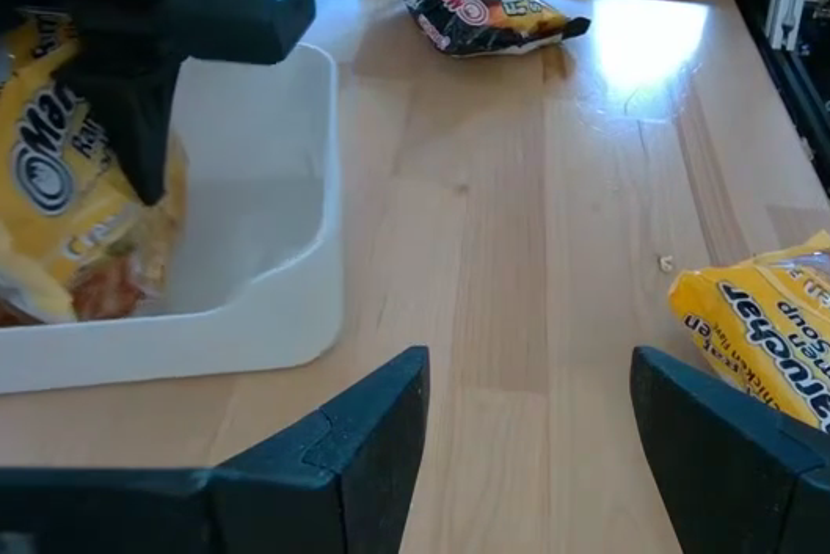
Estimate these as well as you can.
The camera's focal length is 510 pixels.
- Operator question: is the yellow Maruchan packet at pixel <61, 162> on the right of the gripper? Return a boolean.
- false
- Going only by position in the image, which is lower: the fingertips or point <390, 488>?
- point <390, 488>
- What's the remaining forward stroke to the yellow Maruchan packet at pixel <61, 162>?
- 87 mm
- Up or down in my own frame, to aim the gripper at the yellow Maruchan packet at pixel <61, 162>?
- up
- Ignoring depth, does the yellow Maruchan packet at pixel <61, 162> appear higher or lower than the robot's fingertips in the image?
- higher
